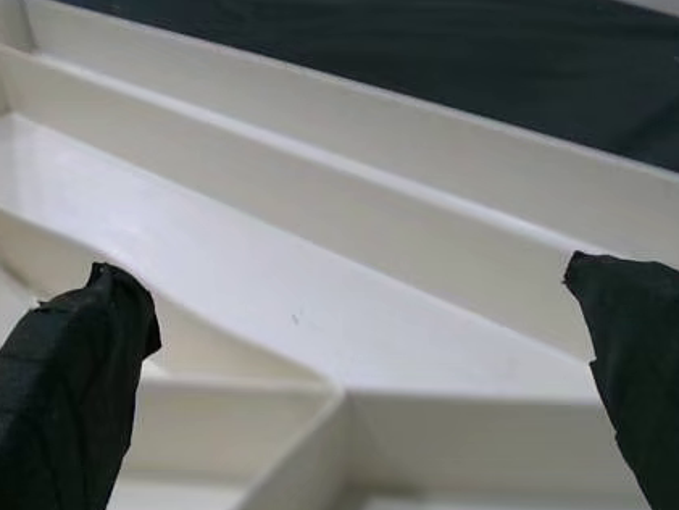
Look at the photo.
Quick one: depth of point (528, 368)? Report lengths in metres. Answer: ~0.196 metres
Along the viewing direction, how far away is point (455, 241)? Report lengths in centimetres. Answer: ~21.6 centimetres
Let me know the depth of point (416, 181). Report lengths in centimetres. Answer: ~25.8 centimetres
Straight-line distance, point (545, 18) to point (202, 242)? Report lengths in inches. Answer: ~14.1 inches
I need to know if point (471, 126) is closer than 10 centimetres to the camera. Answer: no
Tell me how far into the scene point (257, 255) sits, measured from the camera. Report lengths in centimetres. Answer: ~24.3 centimetres
